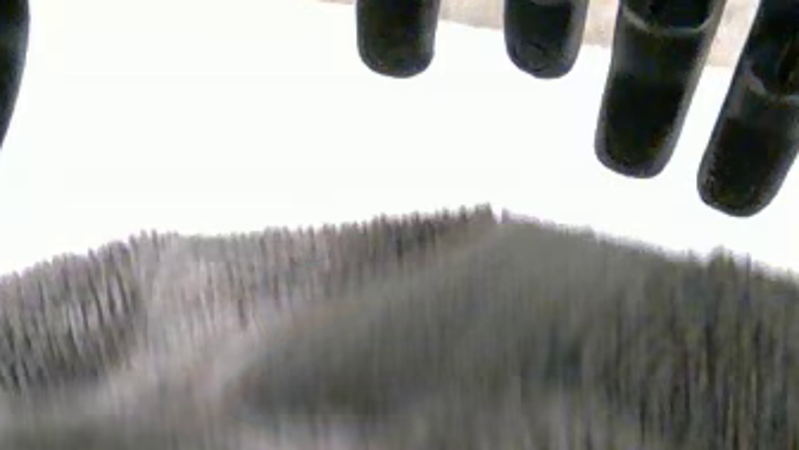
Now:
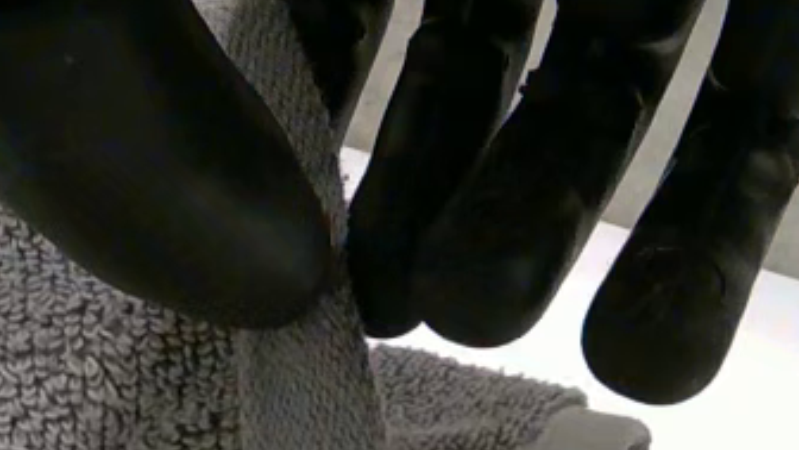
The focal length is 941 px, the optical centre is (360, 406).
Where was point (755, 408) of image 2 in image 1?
out of view
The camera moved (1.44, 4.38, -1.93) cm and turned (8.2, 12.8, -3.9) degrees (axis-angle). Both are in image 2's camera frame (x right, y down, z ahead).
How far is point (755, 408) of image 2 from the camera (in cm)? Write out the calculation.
In image 1: out of view, so can't triangulate
Depth by eye ≈ 39.7 cm
